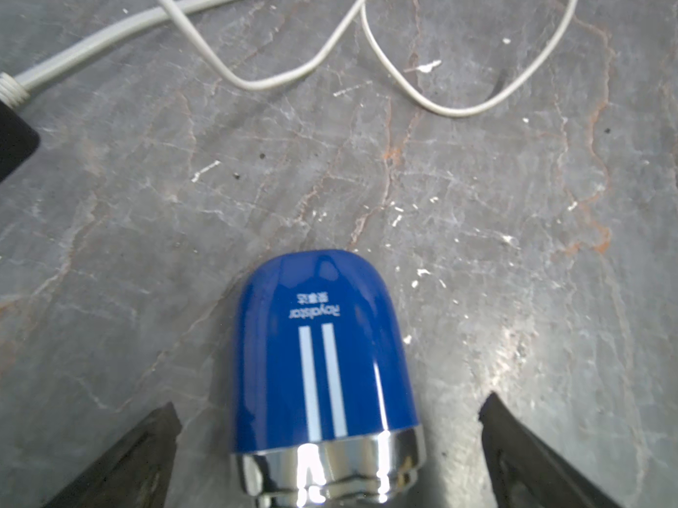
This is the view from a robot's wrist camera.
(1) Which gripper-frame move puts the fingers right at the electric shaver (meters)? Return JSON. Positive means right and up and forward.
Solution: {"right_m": 0.000, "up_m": 0.014, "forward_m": 0.005}
